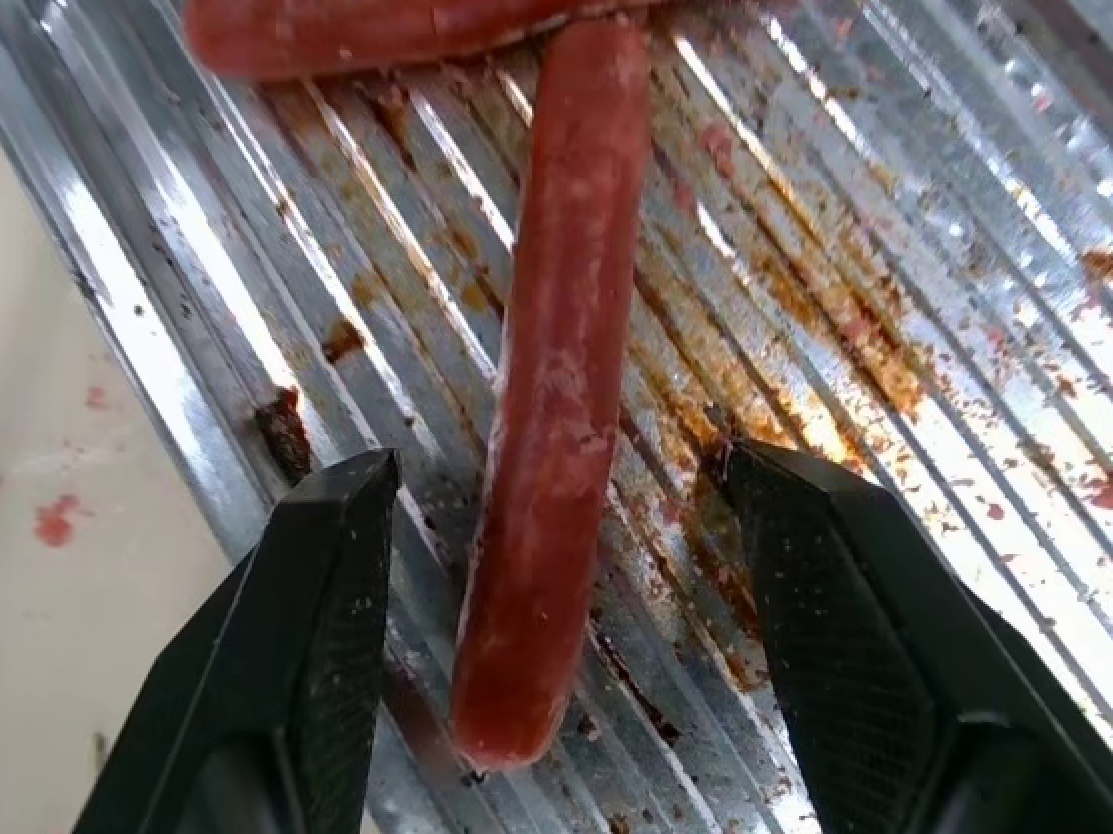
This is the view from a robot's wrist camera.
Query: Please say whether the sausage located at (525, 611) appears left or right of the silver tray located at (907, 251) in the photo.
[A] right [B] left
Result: B
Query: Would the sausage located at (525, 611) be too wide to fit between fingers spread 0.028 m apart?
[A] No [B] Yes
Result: A
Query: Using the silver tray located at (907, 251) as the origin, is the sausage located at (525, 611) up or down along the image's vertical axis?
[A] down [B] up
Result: A
